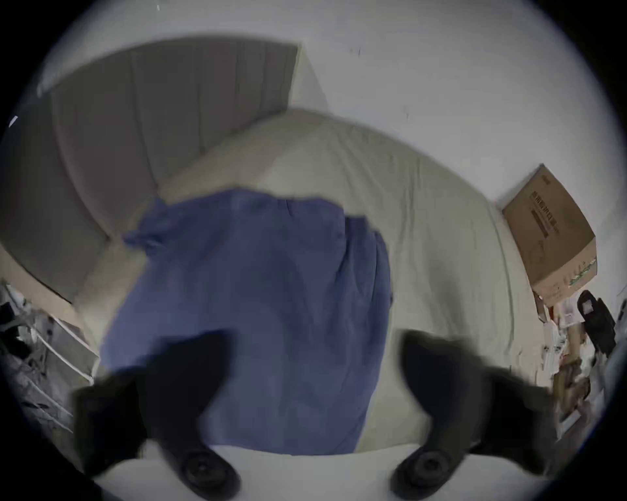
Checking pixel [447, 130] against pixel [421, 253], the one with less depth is pixel [421, 253].
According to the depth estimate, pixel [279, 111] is 68.3 centimetres from the camera.
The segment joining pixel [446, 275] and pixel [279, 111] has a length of 89.4 centimetres.
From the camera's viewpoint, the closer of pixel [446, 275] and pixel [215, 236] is pixel [215, 236].
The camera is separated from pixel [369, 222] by 37.1 centimetres.
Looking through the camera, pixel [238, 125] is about 48.4 centimetres away.
